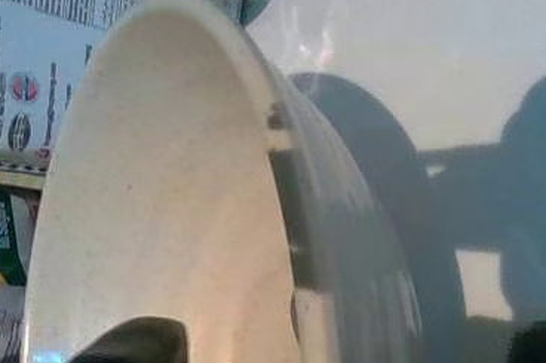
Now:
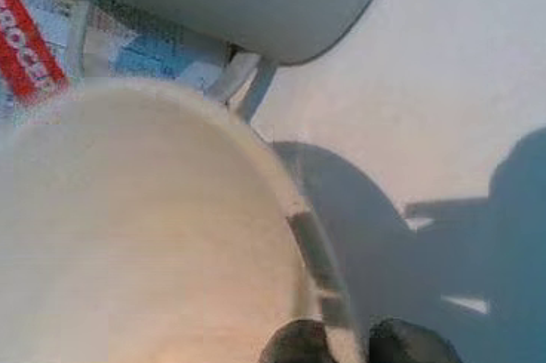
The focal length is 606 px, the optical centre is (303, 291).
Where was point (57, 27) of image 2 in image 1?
out of view
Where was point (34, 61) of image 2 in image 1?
out of view
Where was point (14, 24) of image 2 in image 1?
out of view
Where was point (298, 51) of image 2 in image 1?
out of view
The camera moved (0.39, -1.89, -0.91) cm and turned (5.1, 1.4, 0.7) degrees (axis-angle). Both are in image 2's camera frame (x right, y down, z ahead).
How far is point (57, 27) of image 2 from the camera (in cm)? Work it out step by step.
Match in image 1: out of view, so can't triangulate
Estimated depth ≈ 17.2 cm
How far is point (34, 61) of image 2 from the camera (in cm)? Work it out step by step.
Match in image 1: out of view, so can't triangulate
Estimated depth ≈ 17.0 cm
